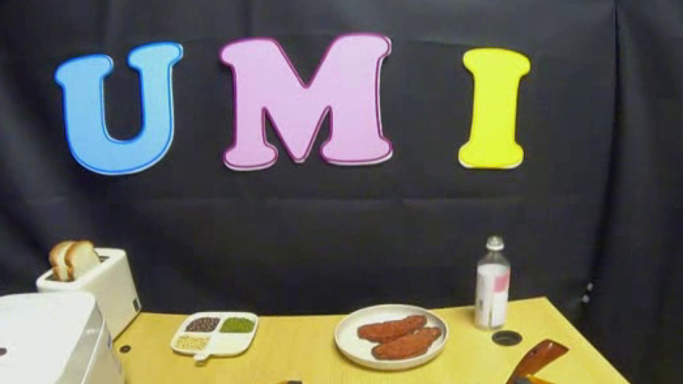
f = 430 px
Prompt: Looking at this photo, is the point at 553,81 or the point at 310,340 farther from where the picture was taken?
Response: Probably the point at 553,81.

Prompt: How far back from the lens is the point at 507,47?
Response: 88 cm or so.

Prompt: Give me the depth of the point at 607,166.
Response: Maybe 94 cm.

